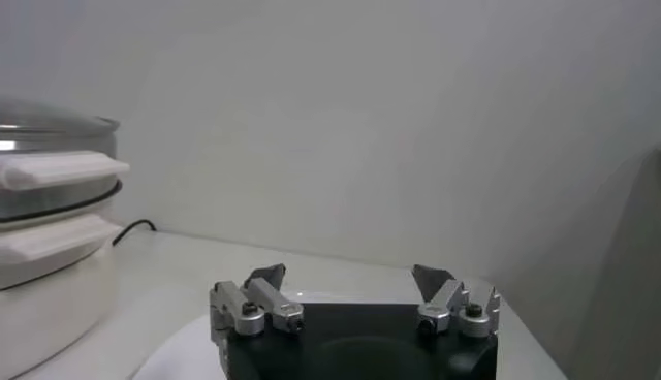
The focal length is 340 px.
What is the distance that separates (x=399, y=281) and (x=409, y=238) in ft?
0.271

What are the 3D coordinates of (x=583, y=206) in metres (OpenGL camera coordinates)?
(0.431, -0.025, -0.581)

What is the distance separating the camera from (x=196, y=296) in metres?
0.460

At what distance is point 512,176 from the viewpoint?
579 mm

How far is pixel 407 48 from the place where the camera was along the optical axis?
1.803ft

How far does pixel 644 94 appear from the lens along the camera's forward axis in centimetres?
53.5

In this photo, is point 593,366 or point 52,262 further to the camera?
point 593,366

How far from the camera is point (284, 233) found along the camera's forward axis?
63.7 centimetres

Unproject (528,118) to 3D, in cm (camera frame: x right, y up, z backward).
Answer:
(32.1, 12.1, -55.6)

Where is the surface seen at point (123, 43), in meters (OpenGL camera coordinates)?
(-0.380, 0.266, -0.604)

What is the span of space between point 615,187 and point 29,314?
797mm

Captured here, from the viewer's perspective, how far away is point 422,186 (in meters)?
0.595

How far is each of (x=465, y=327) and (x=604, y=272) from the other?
0.632 meters

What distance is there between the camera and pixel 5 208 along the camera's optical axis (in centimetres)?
25.1

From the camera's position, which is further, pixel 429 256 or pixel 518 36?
pixel 429 256

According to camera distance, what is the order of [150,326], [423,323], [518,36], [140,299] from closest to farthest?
[423,323] → [150,326] → [140,299] → [518,36]

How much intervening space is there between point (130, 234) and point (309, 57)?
0.465 meters

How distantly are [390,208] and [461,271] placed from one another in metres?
0.179

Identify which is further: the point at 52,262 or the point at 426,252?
the point at 426,252

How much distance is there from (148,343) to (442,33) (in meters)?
0.588

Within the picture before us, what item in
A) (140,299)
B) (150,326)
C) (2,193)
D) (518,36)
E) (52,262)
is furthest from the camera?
(518,36)

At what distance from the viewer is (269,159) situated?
0.612m

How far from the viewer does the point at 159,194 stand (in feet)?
2.123
